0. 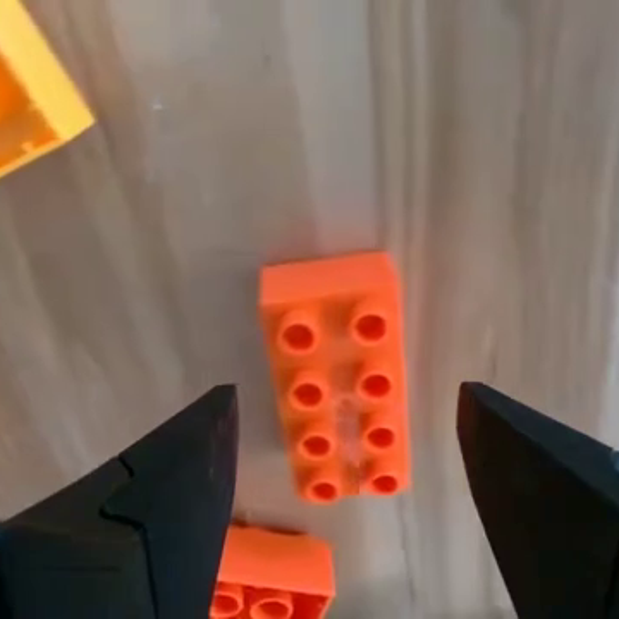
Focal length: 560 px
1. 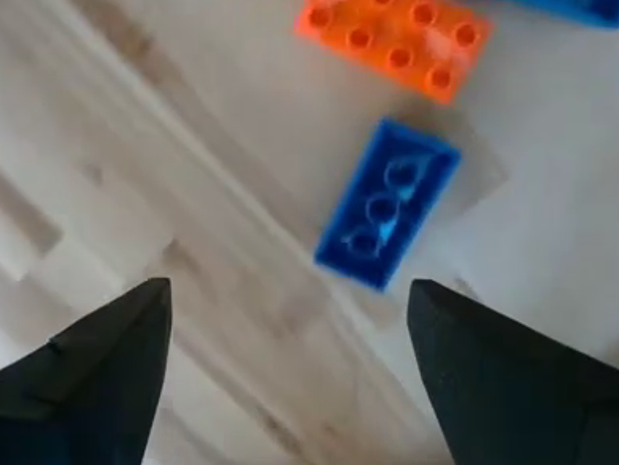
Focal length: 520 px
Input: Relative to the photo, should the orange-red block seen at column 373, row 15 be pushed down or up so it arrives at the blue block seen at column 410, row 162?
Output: Down
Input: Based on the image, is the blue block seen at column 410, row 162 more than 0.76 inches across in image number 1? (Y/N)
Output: Y
